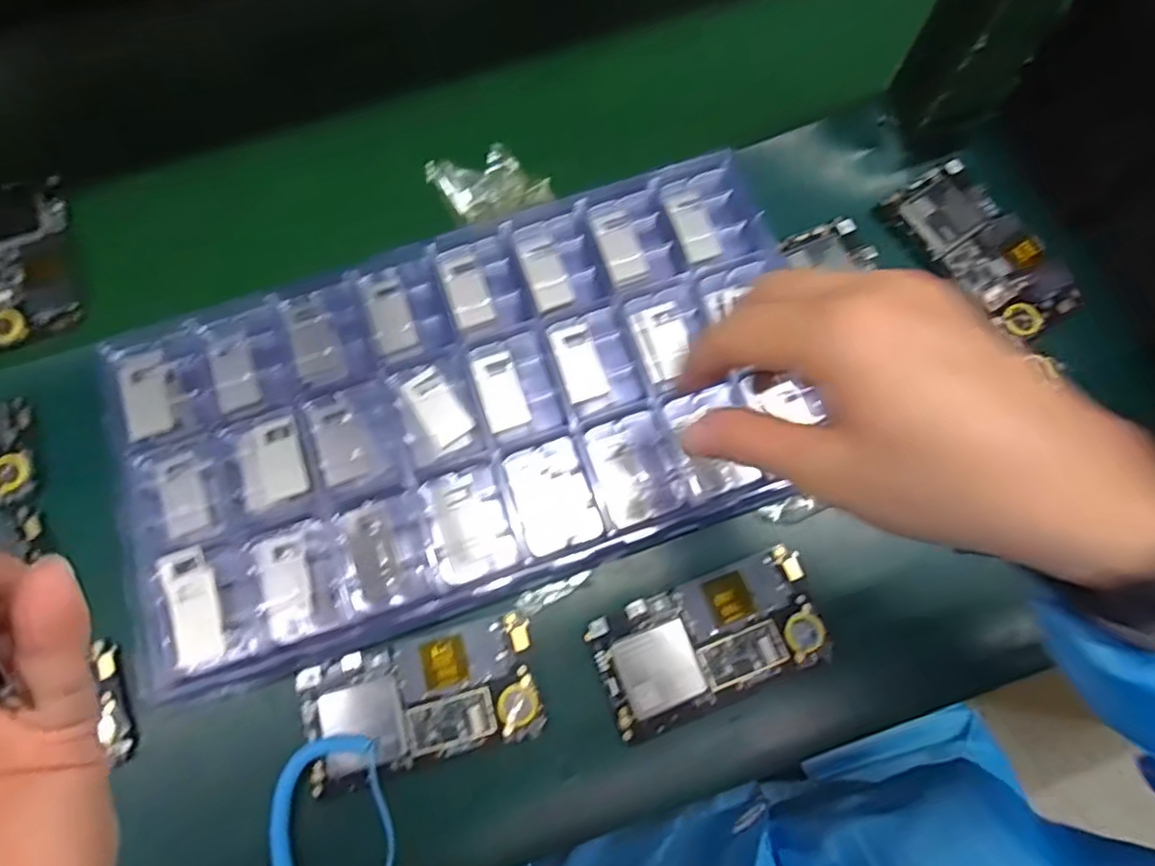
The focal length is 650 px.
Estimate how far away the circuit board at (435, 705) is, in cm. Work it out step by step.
Edges: (303, 732), (530, 669)
Physical span: about 12.5 cm
Span in the image = sqrt((530 - 303)^2 + (732 - 669)^2) = 236 px
Distance = focal length * physical span / span in the image = 650 * 12.5 / 236 = 34.4 cm
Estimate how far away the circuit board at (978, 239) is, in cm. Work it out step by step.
Edges: (913, 180), (1053, 322)
Physical span: about 12.7 cm
Span in the image = sqrt((1053 - 913)^2 + (322 - 180)^2) = 199 px
Distance = focal length * physical span / span in the image = 650 * 12.7 / 199 = 41.5 cm
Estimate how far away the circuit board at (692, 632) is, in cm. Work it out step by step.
Edges: (602, 683), (814, 604)
Physical span: about 12.4 cm
Span in the image = sqrt((814 - 602)^2 + (683 - 604)^2) = 226 px
Distance = focal length * physical span / span in the image = 650 * 12.4 / 226 = 35.7 cm
